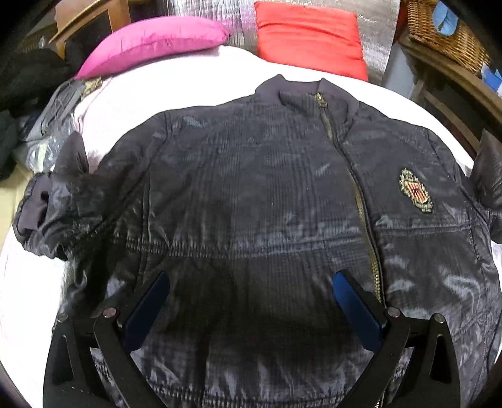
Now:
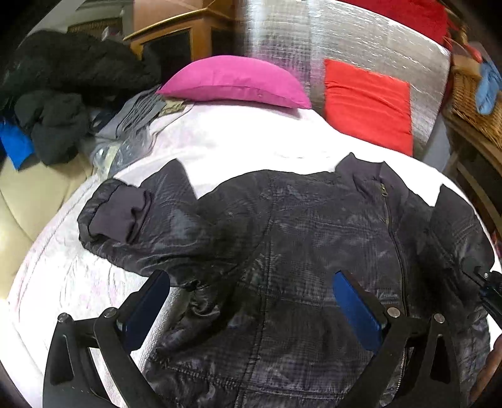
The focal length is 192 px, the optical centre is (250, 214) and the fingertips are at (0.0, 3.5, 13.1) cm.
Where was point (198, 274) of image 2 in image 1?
[66, 237]
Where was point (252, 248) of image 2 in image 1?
[125, 194]
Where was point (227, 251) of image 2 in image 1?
[89, 204]
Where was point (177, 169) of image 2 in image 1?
[72, 140]
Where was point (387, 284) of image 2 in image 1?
[336, 212]
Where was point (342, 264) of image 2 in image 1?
[257, 192]
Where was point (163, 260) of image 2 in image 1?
[46, 231]
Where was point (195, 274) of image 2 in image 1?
[64, 238]
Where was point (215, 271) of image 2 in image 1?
[81, 231]
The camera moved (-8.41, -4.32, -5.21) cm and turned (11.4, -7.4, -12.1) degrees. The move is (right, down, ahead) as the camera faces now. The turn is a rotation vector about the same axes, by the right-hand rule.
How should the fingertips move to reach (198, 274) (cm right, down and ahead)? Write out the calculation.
Same point in image 1: (66, 237)
Lens distortion: too large to triangulate
Depth ≈ 16.3 cm
Right of the camera ≈ -4.7 cm
Down from the camera ≈ 5.4 cm
Offset = (right, down, depth) - fingertips = (-4.7, 5.4, 16.3) - (0.0, 3.5, 13.1) = (-4.7, 1.9, 3.2) cm
Between the fingers? no
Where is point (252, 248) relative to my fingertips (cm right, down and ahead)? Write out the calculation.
Same point in image 1: (125, 194)
Lens distortion: too large to triangulate
Depth ≈ 20.5 cm
Right of the camera = (x - centre x) · depth / focal length = (252 - 250) · 20.5 / 192 = 0.2 cm
Down from the camera = (y - centre y) · depth / focal length = (248 - 214) · 20.5 / 192 = 3.6 cm
Offset = (right, down, depth) - fingertips = (0.2, 3.6, 20.5) - (0.0, 3.5, 13.1) = (0.2, 0.1, 7.4) cm
Between the fingers? no
